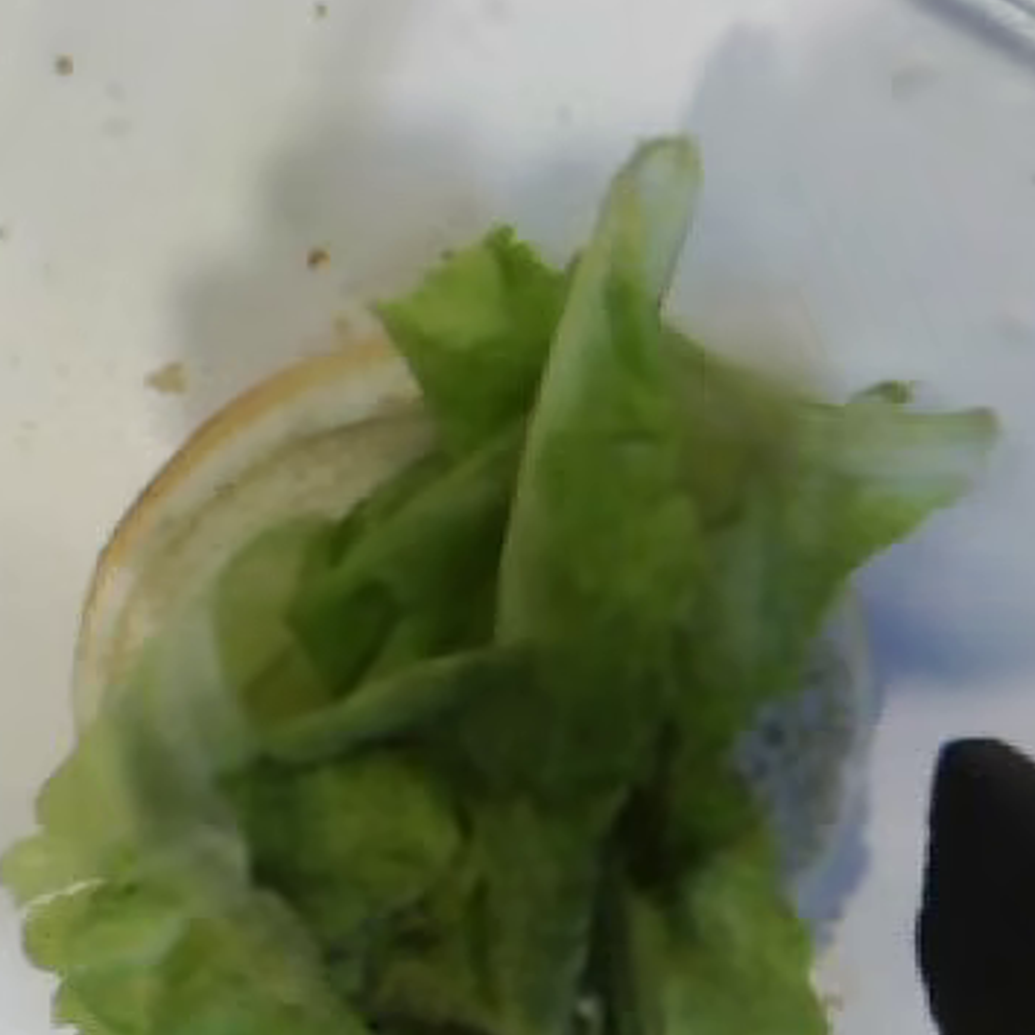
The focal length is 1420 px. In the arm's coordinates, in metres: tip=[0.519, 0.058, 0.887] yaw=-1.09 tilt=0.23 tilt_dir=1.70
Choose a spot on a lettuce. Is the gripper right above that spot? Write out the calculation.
Lettuce: pixel (539, 761)
Where the gripper would land: (462, 762)
Gap right in the picture ≈ 0.007 m
Gap up in the picture ≈ 0.001 m
Picture right, in the arm's axes = (cos(yaw), sin(yaw)) = (cos(-1.09), sin(-1.09)) = (0.462, -0.887)
Picture up, in the arm's axes = (-sin(yaw), cos(yaw)) = (0.887, 0.462)
Move = gap right × picture right + gap up × picture up = 0.007 × (0.462, -0.887) + 0.001 × (0.887, 0.462) = (0.004, -0.006) m
Goal = tip + move = (0.519, 0.058) + (0.004, -0.006) = (0.523, 0.052) m
Distance to move = √(0.004² + (-0.006)²) = 0.007 m
Lined up (within 0.02 m)? 0.007 < 0.02, so yes
